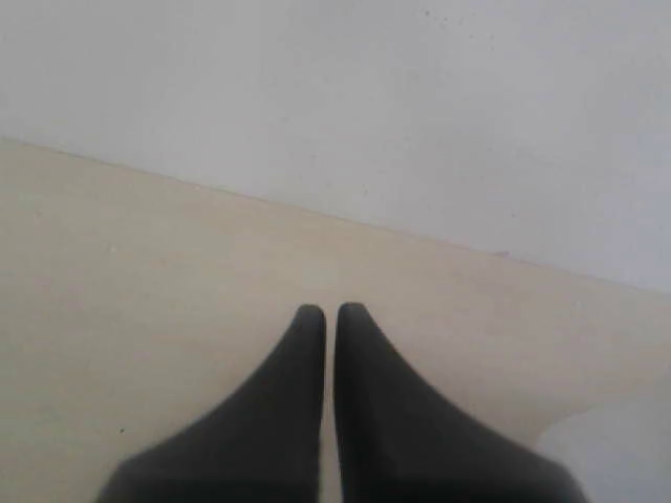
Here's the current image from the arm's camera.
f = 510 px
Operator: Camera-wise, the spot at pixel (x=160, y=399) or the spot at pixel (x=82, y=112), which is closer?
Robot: the spot at pixel (x=160, y=399)
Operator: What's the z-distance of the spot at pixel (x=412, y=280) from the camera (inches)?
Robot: about 24.5 inches
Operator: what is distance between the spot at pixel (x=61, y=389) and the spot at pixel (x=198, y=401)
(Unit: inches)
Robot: about 3.6 inches
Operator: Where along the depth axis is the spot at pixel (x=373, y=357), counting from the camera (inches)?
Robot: about 3.5 inches
